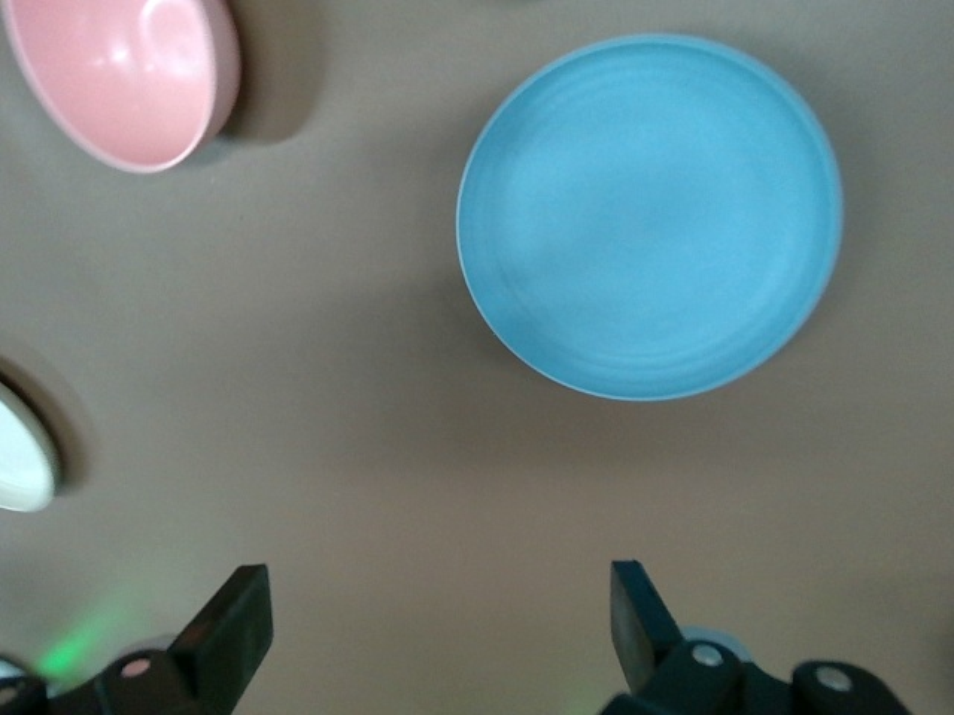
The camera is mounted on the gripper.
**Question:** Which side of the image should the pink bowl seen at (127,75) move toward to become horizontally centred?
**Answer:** right

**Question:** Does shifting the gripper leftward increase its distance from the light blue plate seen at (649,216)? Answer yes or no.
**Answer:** yes

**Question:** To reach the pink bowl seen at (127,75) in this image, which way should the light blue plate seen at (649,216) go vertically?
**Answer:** up

